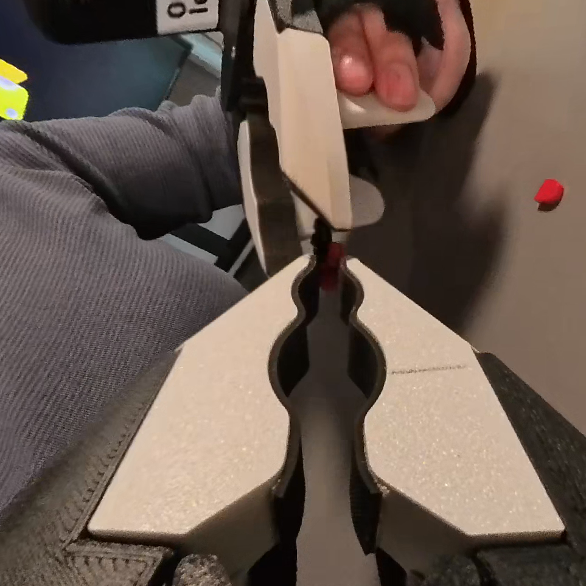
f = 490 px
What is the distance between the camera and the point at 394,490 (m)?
0.068 meters
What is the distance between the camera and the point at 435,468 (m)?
0.071 meters
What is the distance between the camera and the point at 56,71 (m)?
1.473 meters
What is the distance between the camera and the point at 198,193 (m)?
0.449 meters
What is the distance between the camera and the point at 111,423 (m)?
0.083 meters
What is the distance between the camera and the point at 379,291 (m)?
0.113 meters
